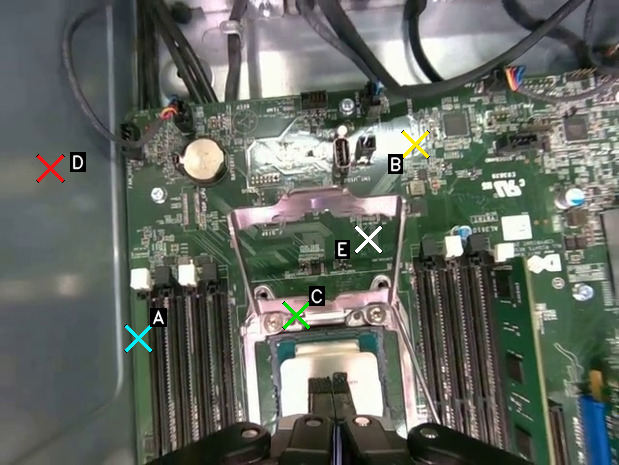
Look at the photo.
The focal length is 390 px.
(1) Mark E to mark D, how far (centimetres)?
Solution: 13.2 cm
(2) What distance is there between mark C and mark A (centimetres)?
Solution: 7.4 cm
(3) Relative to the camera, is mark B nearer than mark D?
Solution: no
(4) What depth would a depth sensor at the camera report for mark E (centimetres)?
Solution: 18.1 cm
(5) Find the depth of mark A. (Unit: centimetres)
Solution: 17.6 cm
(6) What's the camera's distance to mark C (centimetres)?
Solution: 17.3 cm
